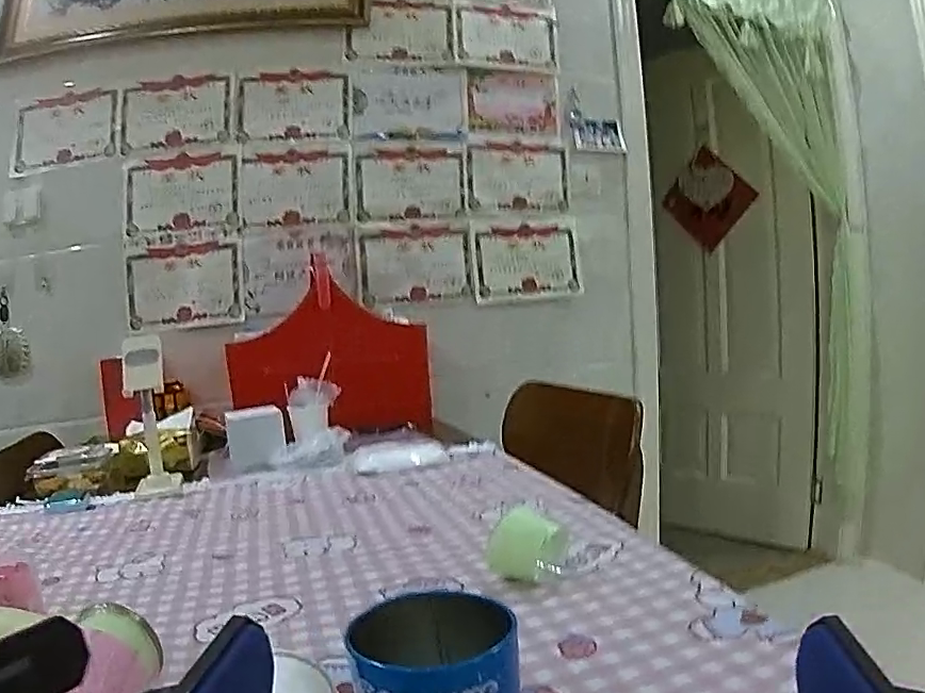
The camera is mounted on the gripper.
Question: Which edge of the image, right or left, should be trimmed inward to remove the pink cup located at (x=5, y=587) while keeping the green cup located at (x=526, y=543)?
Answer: left

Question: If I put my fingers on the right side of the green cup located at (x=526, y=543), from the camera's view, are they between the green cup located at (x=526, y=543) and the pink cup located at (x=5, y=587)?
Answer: no

